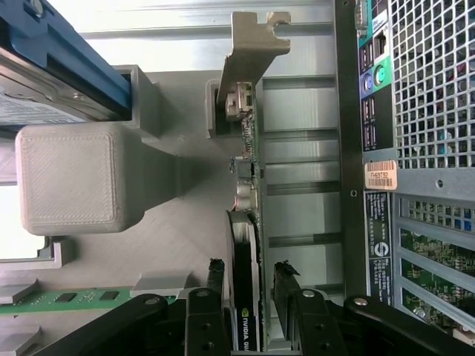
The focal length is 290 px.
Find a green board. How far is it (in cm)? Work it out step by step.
Pixel: (41, 300)
Edge pixels: (16, 303), (129, 296)
Span in the image = √((129 - 16)² + (303 - 296)²) = 113 px
True span ≈ 7.3 cm
Depth = focal length · true span / span in the image = 290 · 7.3 / 113 = 18.7 cm
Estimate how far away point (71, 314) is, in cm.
21.3
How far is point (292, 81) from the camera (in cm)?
21.9
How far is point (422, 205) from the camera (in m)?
0.176
